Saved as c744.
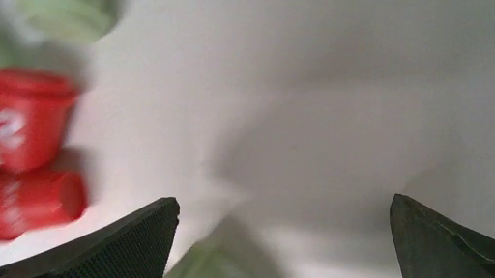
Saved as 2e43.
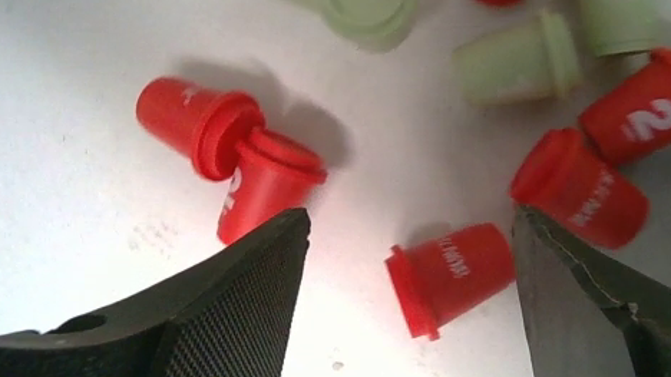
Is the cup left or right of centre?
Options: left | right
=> right
